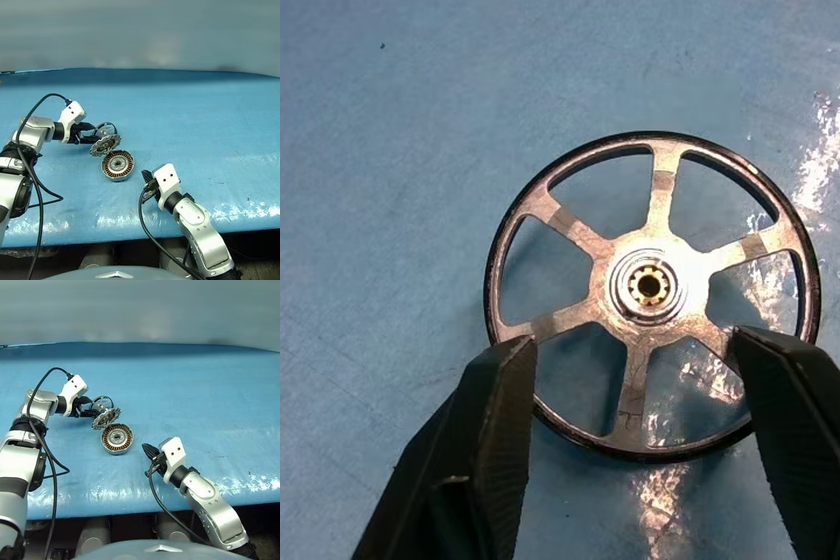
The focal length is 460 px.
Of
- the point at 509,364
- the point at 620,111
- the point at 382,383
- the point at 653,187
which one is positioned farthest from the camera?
the point at 620,111

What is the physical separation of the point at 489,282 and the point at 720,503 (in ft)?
0.281

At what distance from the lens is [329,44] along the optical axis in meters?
0.214

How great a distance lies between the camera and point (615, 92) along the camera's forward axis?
182 mm

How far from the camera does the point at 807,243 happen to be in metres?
0.111

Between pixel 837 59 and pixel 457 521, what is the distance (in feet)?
0.685

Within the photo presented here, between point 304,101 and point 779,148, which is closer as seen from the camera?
point 779,148

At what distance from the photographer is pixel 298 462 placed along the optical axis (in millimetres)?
138

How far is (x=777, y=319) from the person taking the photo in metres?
0.135

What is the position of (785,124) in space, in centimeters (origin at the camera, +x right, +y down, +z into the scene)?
(8.6, -5.9, 16.8)

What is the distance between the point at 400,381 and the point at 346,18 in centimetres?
17.8

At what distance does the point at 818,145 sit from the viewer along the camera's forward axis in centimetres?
16.2

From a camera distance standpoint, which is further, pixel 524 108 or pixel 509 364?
pixel 524 108

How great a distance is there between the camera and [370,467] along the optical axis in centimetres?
13.5

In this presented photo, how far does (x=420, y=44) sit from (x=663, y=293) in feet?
0.551

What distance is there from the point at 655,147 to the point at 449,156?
3.70 inches

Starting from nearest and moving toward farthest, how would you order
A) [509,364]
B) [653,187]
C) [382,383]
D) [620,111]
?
[509,364] < [653,187] < [382,383] < [620,111]

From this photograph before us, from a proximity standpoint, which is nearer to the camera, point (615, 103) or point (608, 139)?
point (608, 139)

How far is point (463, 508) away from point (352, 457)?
89 millimetres

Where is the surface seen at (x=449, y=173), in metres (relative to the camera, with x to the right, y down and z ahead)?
(-0.041, -0.040, 0.175)

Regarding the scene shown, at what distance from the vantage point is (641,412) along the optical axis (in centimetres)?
11.2

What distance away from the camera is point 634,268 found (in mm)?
111

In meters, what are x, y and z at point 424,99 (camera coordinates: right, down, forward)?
(-0.055, -0.074, 0.193)
